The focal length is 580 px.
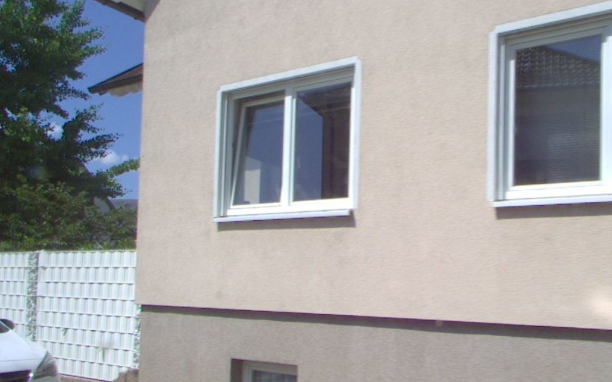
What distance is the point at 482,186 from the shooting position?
4.61 meters

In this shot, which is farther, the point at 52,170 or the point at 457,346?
the point at 52,170

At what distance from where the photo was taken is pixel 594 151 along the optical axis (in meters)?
4.42

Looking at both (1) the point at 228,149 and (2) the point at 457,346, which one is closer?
(2) the point at 457,346

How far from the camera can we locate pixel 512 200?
4.53m

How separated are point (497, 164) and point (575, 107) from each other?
0.81m

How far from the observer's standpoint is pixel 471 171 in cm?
469

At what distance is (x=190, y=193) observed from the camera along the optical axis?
22.5 ft

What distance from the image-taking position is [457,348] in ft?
15.0

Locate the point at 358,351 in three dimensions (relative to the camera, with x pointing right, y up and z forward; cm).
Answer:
(47, -139, 517)

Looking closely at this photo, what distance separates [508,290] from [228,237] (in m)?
3.15

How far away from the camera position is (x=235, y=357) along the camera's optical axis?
614cm

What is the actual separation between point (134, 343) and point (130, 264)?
0.96 m

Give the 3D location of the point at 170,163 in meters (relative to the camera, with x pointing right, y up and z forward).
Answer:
(-1.53, 0.29, 7.16)

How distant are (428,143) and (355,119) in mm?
838

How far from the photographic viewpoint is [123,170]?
21.2 meters

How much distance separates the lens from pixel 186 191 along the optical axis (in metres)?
6.88

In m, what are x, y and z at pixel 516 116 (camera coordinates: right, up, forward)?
(1.70, 0.59, 4.63)

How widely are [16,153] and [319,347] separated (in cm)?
1062

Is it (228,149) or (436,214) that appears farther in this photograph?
(228,149)

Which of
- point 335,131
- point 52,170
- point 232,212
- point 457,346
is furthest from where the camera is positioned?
point 52,170

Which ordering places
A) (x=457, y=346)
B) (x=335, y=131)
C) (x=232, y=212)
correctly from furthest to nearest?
(x=335, y=131), (x=232, y=212), (x=457, y=346)

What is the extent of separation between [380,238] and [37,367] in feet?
11.3
